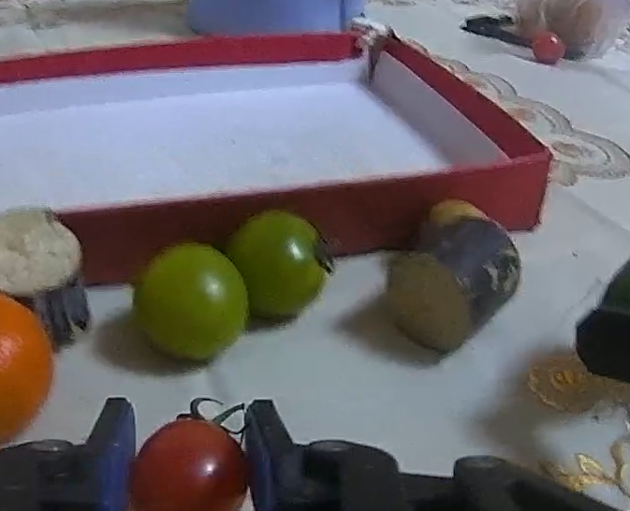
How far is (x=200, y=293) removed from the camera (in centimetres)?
19.8

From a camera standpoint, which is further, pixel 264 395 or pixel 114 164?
pixel 114 164

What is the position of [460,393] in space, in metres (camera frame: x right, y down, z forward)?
(0.045, 0.042, 0.207)

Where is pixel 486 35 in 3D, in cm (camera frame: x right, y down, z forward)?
(16.4, -20.1, 61.3)

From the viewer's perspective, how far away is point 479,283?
0.692 ft

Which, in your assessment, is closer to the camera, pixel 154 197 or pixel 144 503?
pixel 144 503

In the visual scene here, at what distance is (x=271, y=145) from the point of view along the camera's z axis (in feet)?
1.15

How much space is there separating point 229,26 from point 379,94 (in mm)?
171

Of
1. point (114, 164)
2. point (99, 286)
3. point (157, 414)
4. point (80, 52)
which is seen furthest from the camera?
point (80, 52)

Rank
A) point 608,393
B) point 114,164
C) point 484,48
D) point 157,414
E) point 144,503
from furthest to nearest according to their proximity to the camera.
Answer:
point 484,48, point 114,164, point 608,393, point 157,414, point 144,503

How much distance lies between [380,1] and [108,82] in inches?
16.08

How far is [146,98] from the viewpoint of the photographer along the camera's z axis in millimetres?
390

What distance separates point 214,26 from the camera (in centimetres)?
53.6

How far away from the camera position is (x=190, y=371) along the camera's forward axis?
8.11 inches

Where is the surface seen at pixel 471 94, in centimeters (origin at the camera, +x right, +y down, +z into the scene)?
(8.3, -8.2, 35.0)

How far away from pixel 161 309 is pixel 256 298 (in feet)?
0.12

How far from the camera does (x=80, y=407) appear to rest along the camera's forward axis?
187mm

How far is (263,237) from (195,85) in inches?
8.14

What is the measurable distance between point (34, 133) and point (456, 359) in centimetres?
25.0

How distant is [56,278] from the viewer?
0.19 m

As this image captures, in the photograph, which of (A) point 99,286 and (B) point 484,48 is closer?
(A) point 99,286

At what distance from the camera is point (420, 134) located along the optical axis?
376mm

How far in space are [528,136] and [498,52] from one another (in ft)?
0.97
